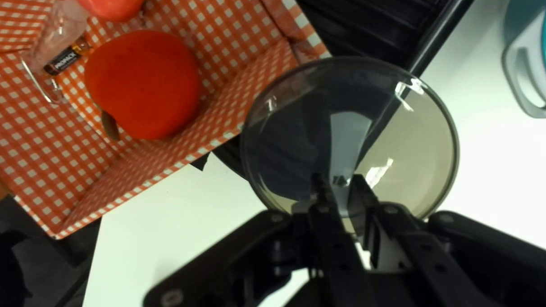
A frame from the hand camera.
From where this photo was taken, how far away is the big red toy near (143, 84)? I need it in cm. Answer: Looks like 22.3 centimeters.
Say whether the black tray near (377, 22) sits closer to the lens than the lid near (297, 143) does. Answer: no
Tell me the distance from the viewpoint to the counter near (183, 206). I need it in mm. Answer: Roughly 396 millimeters.
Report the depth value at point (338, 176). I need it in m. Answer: The camera is 0.168 meters from point (338, 176).
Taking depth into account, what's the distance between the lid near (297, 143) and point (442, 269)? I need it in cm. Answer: Estimated: 9.6 centimeters.
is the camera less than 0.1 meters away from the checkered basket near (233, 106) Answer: no
